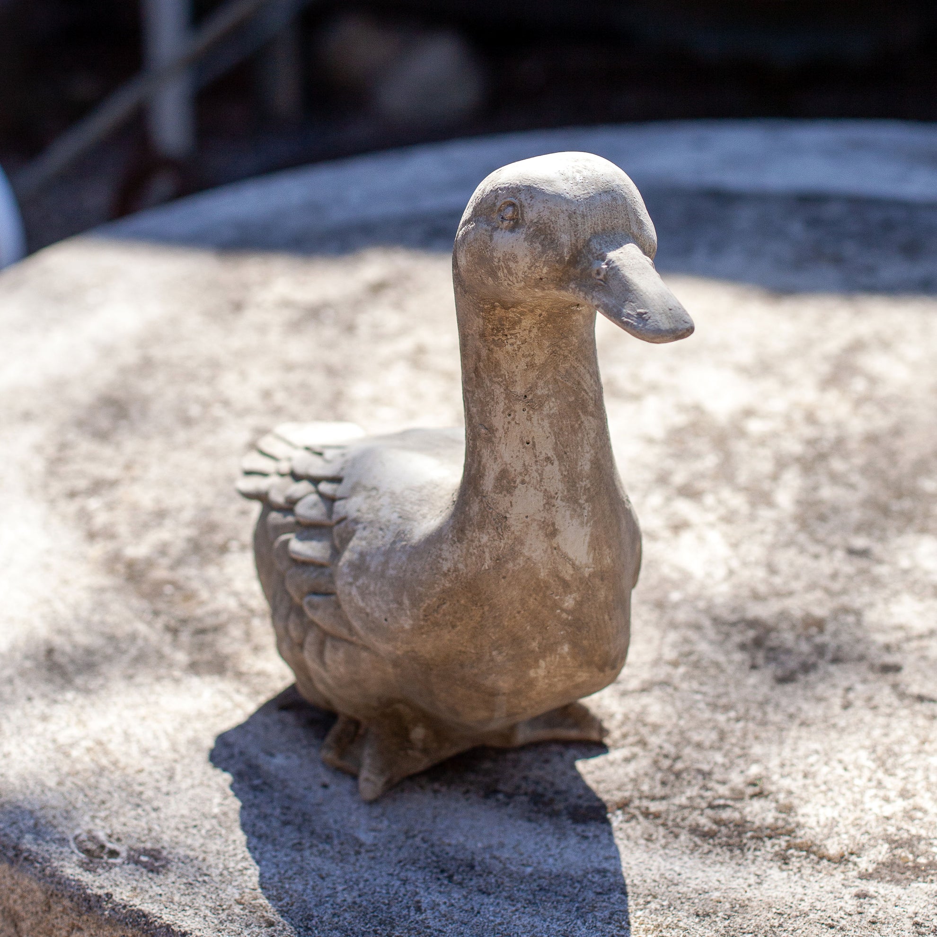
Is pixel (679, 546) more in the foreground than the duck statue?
no
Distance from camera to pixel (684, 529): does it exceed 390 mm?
yes
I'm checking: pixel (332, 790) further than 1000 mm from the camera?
no
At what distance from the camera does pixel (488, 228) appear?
669 mm
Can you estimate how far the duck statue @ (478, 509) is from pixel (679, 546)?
273 mm
